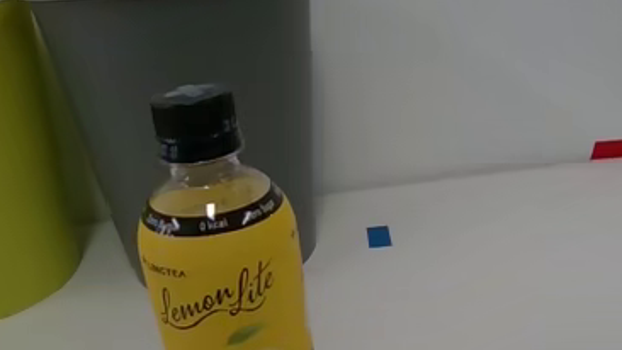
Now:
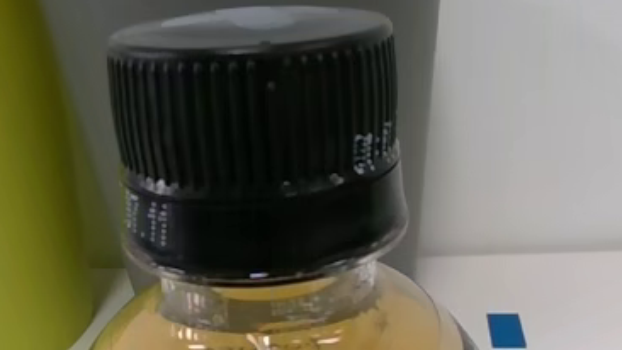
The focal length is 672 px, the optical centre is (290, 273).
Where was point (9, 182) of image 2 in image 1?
[21, 161]
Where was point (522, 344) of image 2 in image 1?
[389, 244]
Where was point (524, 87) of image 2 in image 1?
[380, 64]
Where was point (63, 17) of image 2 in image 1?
[66, 49]
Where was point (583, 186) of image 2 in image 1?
[430, 132]
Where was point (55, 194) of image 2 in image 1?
[50, 168]
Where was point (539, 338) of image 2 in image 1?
[401, 240]
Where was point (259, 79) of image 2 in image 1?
moved
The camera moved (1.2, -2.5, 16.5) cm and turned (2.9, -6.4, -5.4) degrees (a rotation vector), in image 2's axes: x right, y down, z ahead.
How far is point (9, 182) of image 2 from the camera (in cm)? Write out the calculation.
Same point in image 1: (21, 161)
Lens distortion: small
Without the rotation = (21, 161) rotated by (-2.9, 6.4, 5.4) degrees = (116, 179)
Disparity in x = 116 - 9 = 107 px
Pixels from centre = 116 - 290 = -174 px
Depth = (focal length × move right - pixels from centre × move ahead) / disparity = (672 × 1.2 - (-174) × 16.5) / 107 = (806.4 - (-2871)) / 107 = 3677.4 / 107 = 34.4 cm
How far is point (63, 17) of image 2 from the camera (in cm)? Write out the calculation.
Same point in image 1: (66, 49)
Lens distortion: small
Without the rotation = (66, 49) rotated by (-2.9, 6.4, 5.4) degrees = (169, 76)
Disparity in x = 169 - 63 = 106 px
Pixels from centre = 169 - 290 = -121 px
Depth = (focal length × move right - pixels from centre × move ahead) / disparity = (672 × 1.2 - (-121) × 16.5) / 106 = (806.4 - (-1996.5)) / 106 = 2802.9 / 106 = 26.4 cm
